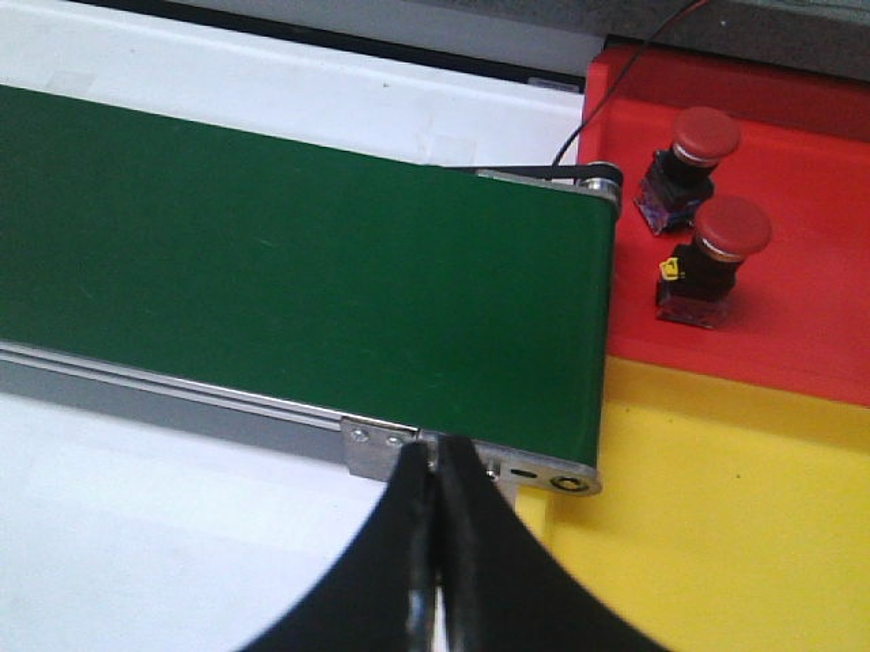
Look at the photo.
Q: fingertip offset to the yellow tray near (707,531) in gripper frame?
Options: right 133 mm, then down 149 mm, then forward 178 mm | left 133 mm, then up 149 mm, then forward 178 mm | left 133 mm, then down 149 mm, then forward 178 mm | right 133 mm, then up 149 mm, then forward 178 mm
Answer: right 133 mm, then down 149 mm, then forward 178 mm
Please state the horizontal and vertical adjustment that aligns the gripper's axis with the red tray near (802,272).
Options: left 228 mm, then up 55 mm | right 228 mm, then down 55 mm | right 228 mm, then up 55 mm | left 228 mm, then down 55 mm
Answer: right 228 mm, then down 55 mm
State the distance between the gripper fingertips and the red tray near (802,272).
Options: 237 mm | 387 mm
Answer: 387 mm
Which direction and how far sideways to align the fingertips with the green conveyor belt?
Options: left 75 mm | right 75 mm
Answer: left 75 mm
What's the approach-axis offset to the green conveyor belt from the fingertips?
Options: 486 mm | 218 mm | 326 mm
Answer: 218 mm
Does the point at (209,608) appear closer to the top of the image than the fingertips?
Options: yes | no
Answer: no
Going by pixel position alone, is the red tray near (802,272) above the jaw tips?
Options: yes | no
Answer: yes
